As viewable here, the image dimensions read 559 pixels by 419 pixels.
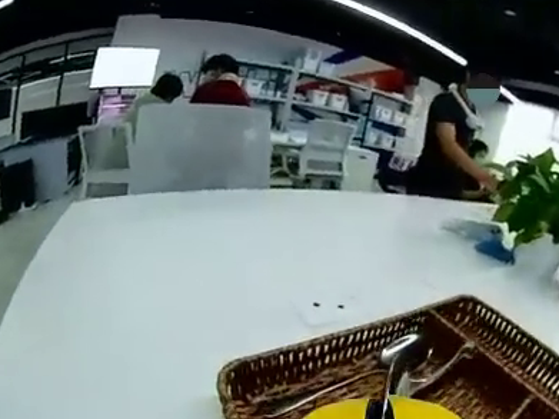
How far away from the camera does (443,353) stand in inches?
10.74

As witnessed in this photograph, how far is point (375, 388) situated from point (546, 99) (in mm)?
5954

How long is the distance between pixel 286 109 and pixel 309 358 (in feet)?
15.317

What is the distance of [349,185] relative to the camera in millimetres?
2823

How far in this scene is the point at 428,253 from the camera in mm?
594

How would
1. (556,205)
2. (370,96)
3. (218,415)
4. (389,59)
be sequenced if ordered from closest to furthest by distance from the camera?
(218,415) < (556,205) < (370,96) < (389,59)

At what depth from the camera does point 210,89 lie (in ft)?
5.876

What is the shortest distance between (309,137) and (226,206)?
1.838 metres

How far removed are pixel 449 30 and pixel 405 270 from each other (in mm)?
4293

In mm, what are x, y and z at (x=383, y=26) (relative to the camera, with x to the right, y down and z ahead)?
(1412, -3114, 4157)

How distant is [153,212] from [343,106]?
14.512 feet

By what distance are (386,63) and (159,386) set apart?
17.890ft

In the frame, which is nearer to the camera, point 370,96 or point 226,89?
point 226,89

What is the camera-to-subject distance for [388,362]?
0.270 meters

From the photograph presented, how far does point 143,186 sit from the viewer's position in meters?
0.849

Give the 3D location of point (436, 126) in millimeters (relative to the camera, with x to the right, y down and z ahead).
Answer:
(698, -419, 1248)

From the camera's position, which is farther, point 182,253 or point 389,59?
point 389,59

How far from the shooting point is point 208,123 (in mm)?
911

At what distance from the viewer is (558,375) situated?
199 millimetres

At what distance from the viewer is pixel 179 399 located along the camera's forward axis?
22.7 centimetres

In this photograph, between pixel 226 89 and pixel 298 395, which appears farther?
pixel 226 89

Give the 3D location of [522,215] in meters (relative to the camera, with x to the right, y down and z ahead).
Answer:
(0.529, -0.012, 0.516)

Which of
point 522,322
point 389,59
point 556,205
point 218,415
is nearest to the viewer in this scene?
point 218,415
